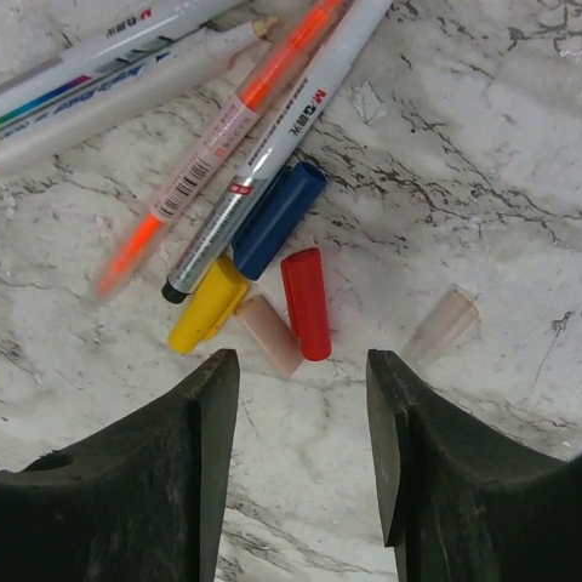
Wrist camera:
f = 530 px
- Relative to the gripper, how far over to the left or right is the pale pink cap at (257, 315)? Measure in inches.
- left: 0.7in
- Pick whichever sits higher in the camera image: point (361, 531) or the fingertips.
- the fingertips
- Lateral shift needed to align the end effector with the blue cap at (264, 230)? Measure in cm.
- left: 1.3cm
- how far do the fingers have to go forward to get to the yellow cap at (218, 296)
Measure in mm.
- ~35mm
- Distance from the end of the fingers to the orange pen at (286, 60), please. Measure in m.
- ~0.083m
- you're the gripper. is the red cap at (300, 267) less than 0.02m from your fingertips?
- no
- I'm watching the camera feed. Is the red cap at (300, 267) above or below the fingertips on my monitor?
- above
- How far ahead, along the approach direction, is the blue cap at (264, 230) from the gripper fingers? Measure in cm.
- ~4.1cm
